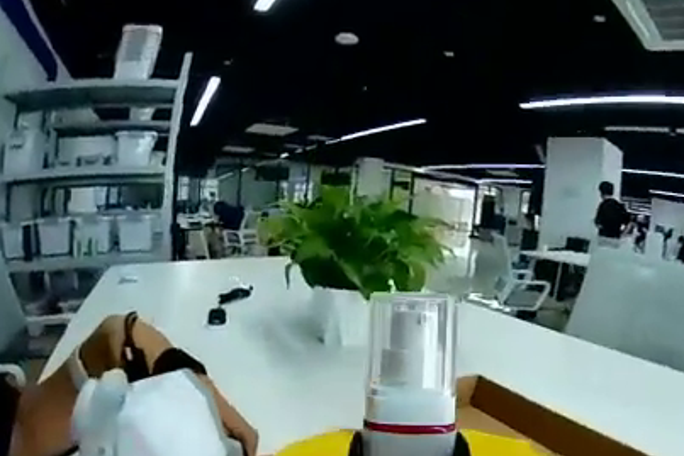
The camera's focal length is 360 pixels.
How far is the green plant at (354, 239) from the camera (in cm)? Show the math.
Real span ≈ 18.6 cm
Endpoints: (341, 288), (366, 198)
Span in the image = √((366 − 341)² + (288 − 198)²) = 93 px
Depth = focal length × real span / span in the image = 360 × 18.6 / 93 = 72.0 cm
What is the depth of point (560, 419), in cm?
32.1
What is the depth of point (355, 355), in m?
0.703
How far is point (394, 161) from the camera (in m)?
5.303
